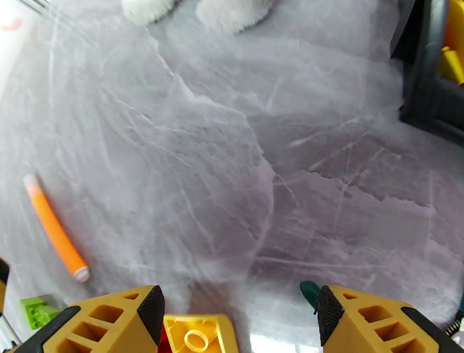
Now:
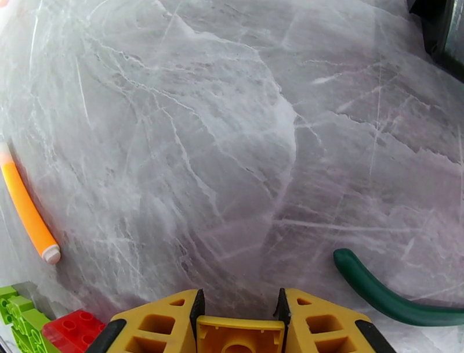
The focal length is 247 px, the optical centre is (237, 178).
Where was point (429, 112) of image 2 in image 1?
[399, 162]
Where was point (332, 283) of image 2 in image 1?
[301, 305]
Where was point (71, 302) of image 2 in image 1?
hidden
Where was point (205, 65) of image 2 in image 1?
[203, 128]
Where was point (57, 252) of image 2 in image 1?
[87, 272]
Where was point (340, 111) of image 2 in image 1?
[312, 170]
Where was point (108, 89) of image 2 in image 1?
[125, 143]
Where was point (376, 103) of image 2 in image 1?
[345, 159]
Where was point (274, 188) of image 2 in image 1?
[256, 233]
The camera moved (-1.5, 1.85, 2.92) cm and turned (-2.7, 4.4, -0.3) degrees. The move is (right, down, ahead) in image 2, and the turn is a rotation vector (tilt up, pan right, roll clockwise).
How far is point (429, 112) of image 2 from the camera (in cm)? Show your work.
In image 1: (399, 162)
Lens distortion: too large to triangulate
Depth ≈ 8.7 cm
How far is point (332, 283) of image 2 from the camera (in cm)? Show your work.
In image 1: (301, 305)
Lens distortion: too large to triangulate
Depth ≈ 9.1 cm
